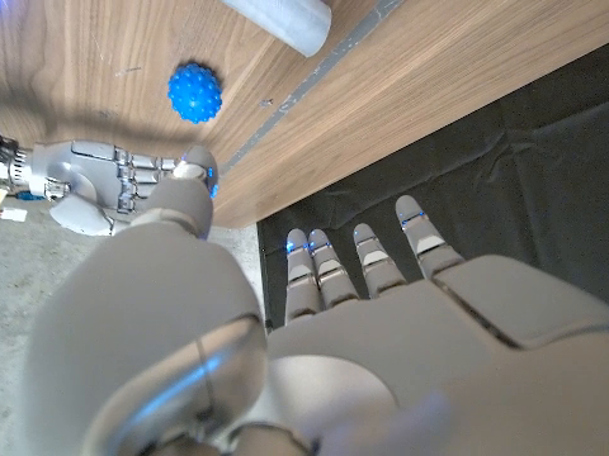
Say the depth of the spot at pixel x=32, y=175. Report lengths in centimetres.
approx. 33.8 cm
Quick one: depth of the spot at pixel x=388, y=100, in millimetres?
approx. 432 mm
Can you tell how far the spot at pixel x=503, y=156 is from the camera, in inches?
approx. 16.6 in
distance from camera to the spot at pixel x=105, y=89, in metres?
approx. 0.376 m
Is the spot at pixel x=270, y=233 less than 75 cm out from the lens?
no
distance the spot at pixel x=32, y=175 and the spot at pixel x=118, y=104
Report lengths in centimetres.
approx. 13.9 cm
